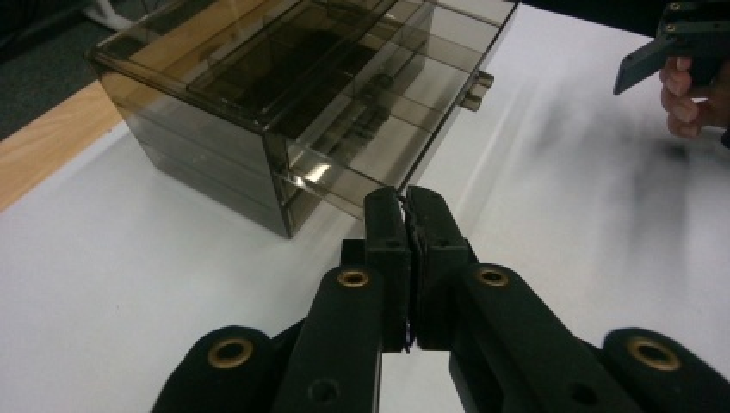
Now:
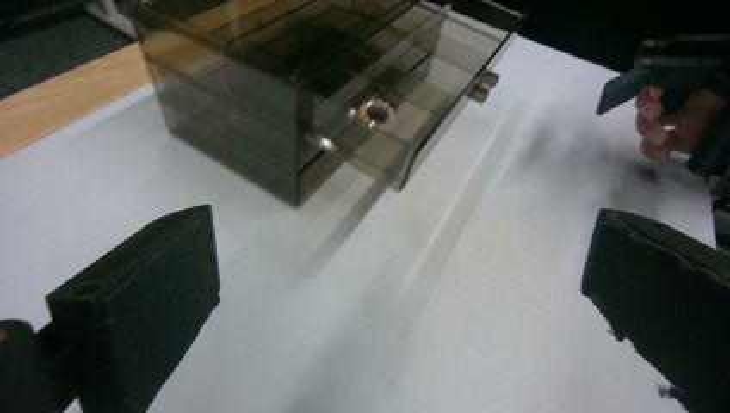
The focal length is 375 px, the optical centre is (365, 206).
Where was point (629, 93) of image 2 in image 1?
[650, 68]
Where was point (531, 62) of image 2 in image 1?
[539, 32]
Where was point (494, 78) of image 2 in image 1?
[489, 79]
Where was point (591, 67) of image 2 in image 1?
[610, 33]
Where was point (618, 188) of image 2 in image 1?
[642, 171]
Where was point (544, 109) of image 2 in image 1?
[556, 87]
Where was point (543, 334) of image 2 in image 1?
hidden
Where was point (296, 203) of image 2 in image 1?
[288, 235]
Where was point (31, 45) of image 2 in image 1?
[40, 59]
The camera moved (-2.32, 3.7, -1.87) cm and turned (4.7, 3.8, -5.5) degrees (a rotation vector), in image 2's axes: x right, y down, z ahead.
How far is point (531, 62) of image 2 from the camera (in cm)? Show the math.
Match in image 1: (539, 32)
Lens distortion: small
With the camera's turn undone = (539, 32) rotated by (-4.7, -3.8, 5.5) degrees = (518, 87)
Parallax in y = 87 - 62 = 25 px
Pixels from centre = 87 - 206 = -119 px
Depth = (focal length · move down - pixels from centre · move ahead) / parallax = (375 · 3.7 - (-119) · (-1.87)) / 25 = (1387.5 - 222.53) / 25 = 1164.97 / 25 = 46.6 cm
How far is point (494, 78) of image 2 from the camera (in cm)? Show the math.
Match in image 1: (489, 79)
Lens distortion: small
With the camera's turn undone = (489, 79) rotated by (-4.7, -3.8, 5.5) degrees = (469, 125)
Parallax in y = 125 - 78 = 47 px
Pixels from centre = 125 - 206 = -81 px
Depth = (focal length · move down - pixels from centre · move ahead) / parallax = (375 · 3.7 - (-81) · (-1.87)) / 47 = (1387.5 - 151.47) / 47 = 1236.03 / 47 = 26.3 cm
